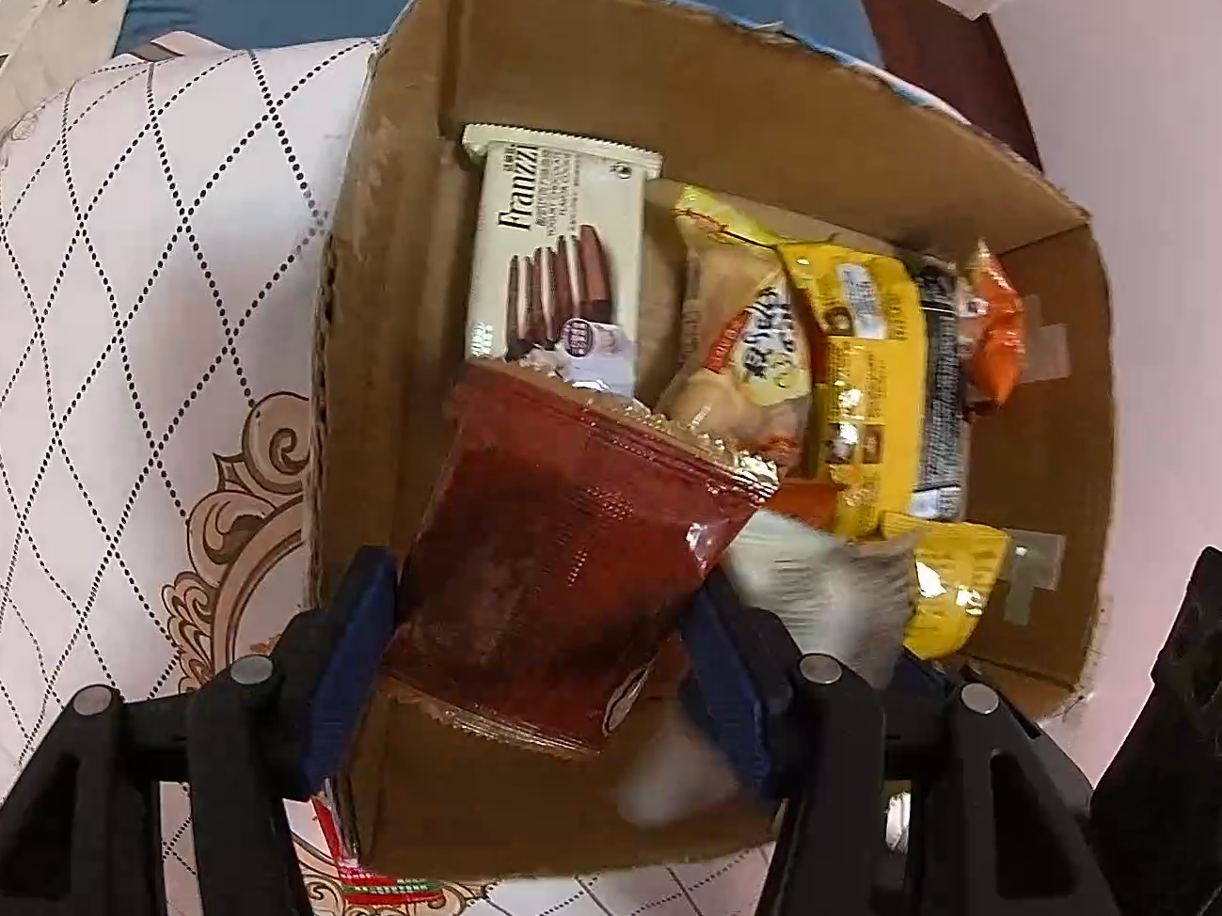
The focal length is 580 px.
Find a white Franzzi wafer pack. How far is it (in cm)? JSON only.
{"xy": [556, 264], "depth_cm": 21.6}
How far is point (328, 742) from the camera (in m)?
0.073
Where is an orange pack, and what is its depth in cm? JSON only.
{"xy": [998, 330], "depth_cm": 23.0}
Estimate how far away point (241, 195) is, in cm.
22.8
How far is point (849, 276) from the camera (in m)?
0.242
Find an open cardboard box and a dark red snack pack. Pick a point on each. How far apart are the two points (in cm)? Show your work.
Open cardboard box: at (396, 161), depth ~ 16.4 cm
Dark red snack pack: at (565, 565), depth ~ 10.7 cm
Offset in the image plane ~ 11.7 cm
Depth offset = 16.4 - 10.7 = 5.7 cm
Straight-line distance = sqrt(offset in the image plane**2 + depth offset**2) = sqrt(11.7**2 + 5.7**2) = 13.0 cm
